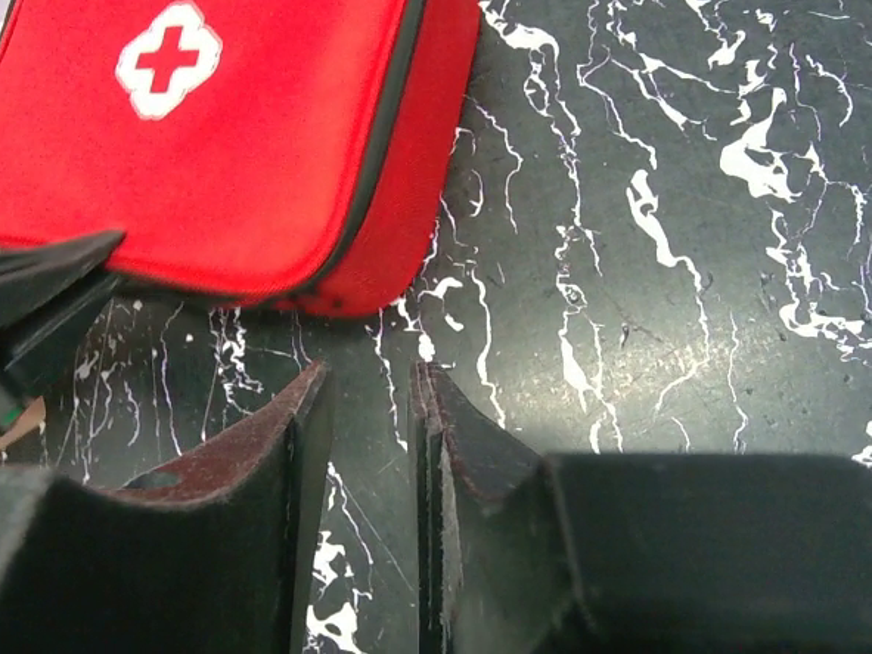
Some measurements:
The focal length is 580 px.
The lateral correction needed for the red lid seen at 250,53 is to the left.
